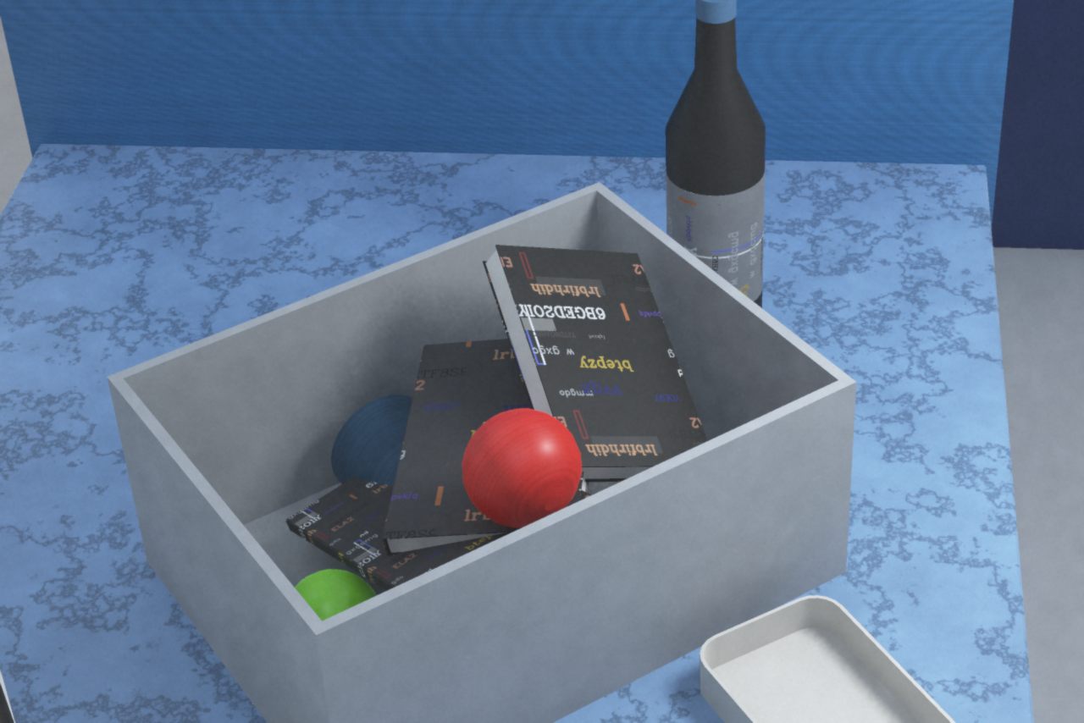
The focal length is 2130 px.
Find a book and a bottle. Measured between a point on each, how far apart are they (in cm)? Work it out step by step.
Book: at (595, 355), depth ~ 146.0 cm
Bottle: at (717, 158), depth ~ 159.2 cm
Gap across the image ~ 17.5 cm
Depth gap = 159.2 - 146.0 = 13.2 cm
Distance = sqrt(gap across the image**2 + depth gap**2) = sqrt(17.5**2 + 13.2**2) = 21.9 cm
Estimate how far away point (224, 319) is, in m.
1.772
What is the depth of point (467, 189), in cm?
191.2
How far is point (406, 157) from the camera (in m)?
1.959
